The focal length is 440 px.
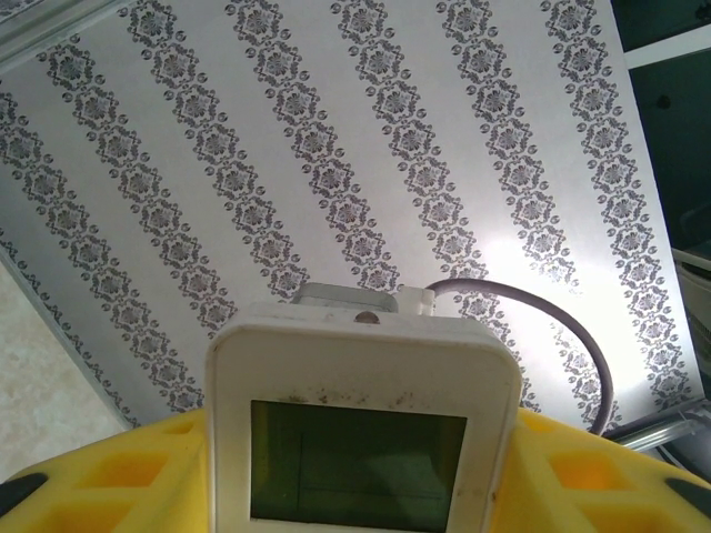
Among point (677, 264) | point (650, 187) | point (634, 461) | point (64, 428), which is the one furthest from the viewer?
point (677, 264)

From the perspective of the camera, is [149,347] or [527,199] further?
[149,347]

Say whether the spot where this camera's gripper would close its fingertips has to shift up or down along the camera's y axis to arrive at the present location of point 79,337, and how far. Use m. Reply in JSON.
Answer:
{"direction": "down", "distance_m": 0.078}

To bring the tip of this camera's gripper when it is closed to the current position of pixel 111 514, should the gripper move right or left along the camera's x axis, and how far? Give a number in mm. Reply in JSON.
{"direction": "left", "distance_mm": 30}

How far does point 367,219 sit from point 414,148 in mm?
129

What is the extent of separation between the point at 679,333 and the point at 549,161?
1.328 feet

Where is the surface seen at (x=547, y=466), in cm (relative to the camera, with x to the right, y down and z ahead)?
(3.2, 3.1, 6.9)

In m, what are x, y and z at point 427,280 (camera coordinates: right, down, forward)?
(0.129, 0.017, 0.718)

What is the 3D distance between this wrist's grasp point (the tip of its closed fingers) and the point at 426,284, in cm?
63.9

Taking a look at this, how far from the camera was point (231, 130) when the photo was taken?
25.43 inches

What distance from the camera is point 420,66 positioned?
2.053ft

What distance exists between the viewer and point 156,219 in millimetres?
680

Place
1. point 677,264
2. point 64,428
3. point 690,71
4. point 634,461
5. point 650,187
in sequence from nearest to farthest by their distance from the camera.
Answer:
point 634,461 → point 64,428 → point 650,187 → point 677,264 → point 690,71

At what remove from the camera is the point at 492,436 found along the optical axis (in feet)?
0.278

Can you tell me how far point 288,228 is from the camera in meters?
0.689

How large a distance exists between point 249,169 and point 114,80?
225 millimetres

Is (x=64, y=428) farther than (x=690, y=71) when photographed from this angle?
No

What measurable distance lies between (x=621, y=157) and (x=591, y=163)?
0.157 ft

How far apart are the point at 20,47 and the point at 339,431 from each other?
765 millimetres

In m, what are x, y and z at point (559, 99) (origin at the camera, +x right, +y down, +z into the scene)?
(0.313, -0.253, 0.642)

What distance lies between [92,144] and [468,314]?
25.49 inches

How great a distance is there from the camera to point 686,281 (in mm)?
820

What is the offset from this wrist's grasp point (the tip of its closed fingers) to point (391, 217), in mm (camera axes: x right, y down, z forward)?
(67, -118, 594)

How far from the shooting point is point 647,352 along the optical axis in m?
0.771

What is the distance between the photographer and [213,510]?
0.283ft

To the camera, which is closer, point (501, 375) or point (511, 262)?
point (501, 375)

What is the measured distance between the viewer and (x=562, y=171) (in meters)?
0.673
